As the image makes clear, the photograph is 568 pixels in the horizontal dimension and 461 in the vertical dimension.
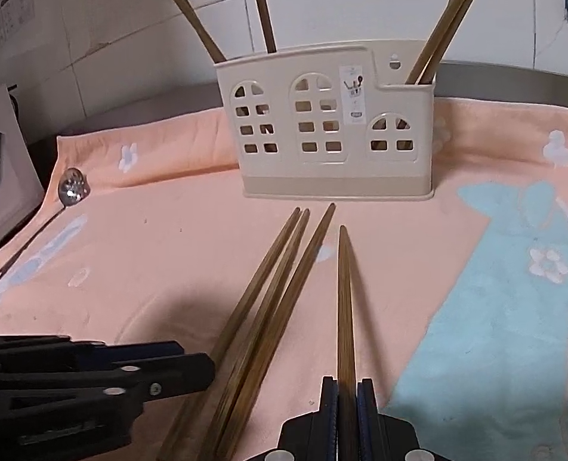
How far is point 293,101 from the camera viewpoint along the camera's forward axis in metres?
0.304

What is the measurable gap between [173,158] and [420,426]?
0.436 metres

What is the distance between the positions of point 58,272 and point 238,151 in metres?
0.231

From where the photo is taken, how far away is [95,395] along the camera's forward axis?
97mm

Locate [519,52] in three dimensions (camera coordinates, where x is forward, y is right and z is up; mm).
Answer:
(315, 247, 216)

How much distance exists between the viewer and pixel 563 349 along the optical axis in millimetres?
151

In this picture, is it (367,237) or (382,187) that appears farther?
(382,187)

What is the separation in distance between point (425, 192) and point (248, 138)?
173 mm

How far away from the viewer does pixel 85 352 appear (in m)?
0.153

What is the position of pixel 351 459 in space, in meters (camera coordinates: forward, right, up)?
(0.098, 0.020, -0.072)

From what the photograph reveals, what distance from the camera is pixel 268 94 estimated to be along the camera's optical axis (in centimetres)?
30.9

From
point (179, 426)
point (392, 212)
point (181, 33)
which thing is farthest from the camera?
point (181, 33)

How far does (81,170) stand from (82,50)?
0.661 feet

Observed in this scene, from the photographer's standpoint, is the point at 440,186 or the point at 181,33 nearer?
the point at 440,186

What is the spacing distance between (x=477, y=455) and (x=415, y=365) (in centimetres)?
5.9

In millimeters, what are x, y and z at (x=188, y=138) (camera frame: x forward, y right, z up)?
(460, -126, 122)

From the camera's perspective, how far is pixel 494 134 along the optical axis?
13.54 inches

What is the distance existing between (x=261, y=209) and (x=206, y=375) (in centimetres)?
20.8

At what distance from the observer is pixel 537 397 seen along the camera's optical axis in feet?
0.436

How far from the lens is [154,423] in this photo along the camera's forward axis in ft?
0.559

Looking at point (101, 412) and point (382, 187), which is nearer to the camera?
point (101, 412)

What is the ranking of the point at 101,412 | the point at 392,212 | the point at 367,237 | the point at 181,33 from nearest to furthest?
the point at 101,412
the point at 367,237
the point at 392,212
the point at 181,33

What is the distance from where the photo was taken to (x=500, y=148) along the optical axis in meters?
0.348
